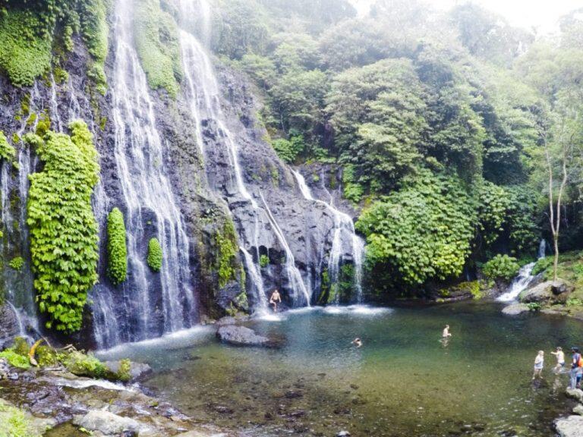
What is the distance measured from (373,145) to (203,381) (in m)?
18.1

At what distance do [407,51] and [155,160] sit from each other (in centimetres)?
2055

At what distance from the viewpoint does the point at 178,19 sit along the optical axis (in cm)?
3158

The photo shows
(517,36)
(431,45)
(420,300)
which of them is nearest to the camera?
(420,300)

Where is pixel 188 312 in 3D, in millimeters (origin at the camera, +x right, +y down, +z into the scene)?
(-4629, 4254, 19016)

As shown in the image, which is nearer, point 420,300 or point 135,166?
point 135,166

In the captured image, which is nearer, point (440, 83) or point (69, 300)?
point (69, 300)

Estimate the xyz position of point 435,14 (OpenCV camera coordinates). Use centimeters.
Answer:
(1547, -2200, 4544)

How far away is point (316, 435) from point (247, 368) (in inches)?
185

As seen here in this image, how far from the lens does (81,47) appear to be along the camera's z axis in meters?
19.5

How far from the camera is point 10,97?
15062 millimetres

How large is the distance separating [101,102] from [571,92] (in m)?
26.5

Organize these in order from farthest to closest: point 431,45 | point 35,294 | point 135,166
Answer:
point 431,45 → point 135,166 → point 35,294

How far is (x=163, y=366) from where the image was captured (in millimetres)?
13914

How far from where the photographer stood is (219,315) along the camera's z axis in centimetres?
1980

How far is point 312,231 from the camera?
24.3 meters

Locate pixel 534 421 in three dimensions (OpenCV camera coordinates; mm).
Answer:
(5997, 5005, 10414)

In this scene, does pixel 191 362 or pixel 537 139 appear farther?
pixel 537 139

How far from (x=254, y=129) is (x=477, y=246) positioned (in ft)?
54.3

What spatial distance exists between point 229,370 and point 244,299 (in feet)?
23.1

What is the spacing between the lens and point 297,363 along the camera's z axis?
14500 mm

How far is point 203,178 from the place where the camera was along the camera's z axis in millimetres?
22859

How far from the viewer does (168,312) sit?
18.2 metres
